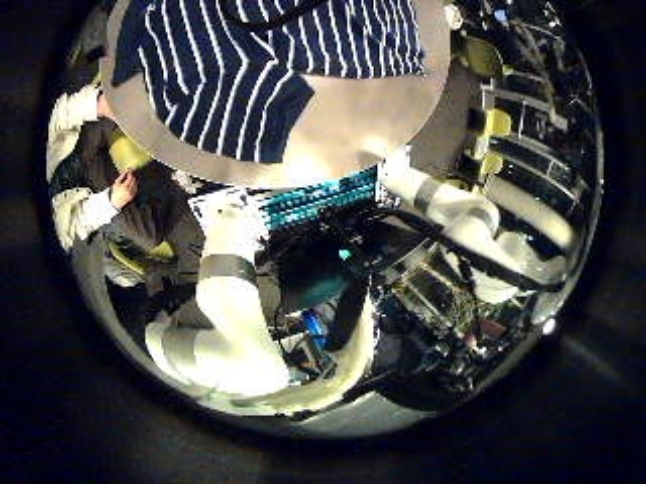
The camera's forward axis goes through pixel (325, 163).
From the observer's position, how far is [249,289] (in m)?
0.15

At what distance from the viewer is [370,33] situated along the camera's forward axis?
207mm

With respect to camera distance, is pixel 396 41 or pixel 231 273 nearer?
pixel 231 273

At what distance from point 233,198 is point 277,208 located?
0.10 metres

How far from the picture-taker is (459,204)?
243 millimetres

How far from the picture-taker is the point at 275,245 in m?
0.35

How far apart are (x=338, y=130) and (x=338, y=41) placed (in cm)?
14.9

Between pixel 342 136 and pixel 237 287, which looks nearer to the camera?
pixel 237 287

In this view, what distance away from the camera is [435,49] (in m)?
0.29

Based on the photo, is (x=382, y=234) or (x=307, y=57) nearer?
(x=307, y=57)

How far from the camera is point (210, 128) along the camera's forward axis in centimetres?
16.8

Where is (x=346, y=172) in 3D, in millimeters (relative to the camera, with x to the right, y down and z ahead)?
(41, 18, 296)

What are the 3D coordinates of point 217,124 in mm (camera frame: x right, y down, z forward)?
(-140, -51, 168)

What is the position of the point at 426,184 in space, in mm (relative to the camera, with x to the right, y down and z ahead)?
(242, 51, 321)

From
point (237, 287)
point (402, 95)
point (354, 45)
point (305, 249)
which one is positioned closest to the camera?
point (237, 287)

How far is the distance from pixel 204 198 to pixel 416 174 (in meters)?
0.49

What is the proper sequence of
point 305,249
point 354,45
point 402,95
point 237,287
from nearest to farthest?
point 237,287 → point 354,45 → point 402,95 → point 305,249

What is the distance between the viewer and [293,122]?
8.55 inches

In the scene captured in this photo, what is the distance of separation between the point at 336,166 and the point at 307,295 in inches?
10.14

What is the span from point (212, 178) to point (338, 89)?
0.798ft

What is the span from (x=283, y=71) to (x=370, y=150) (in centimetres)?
21.5

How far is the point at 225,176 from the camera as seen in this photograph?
20.7 centimetres

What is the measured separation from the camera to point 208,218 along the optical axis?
0.25 meters
